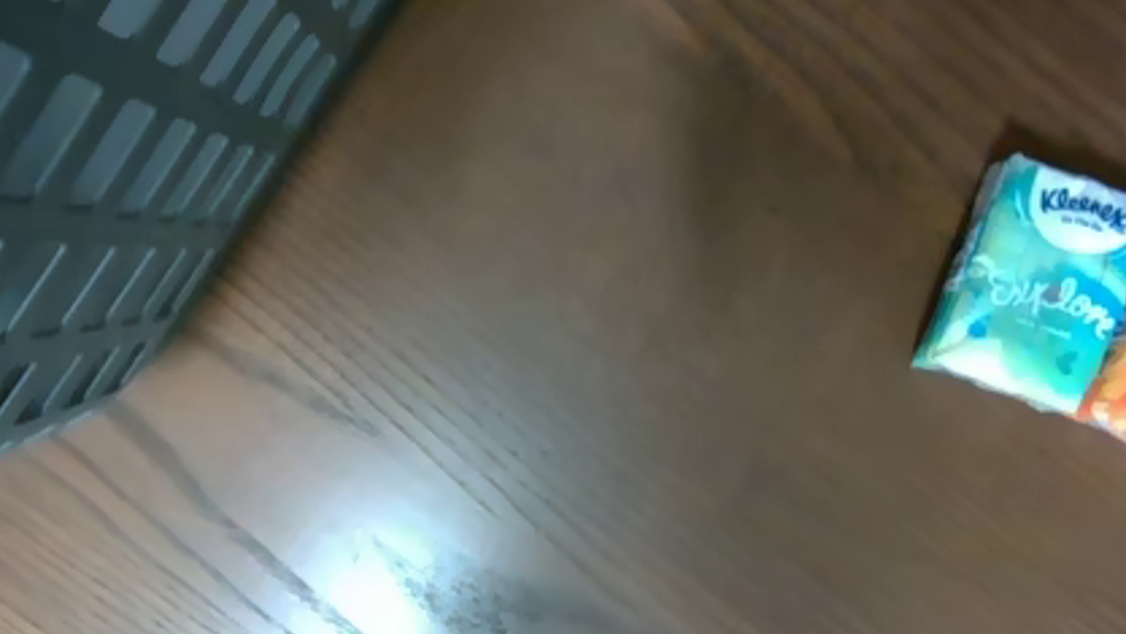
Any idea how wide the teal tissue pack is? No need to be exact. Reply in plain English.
Best guess: 5 centimeters.

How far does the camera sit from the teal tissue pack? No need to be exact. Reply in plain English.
That's 28 centimeters.

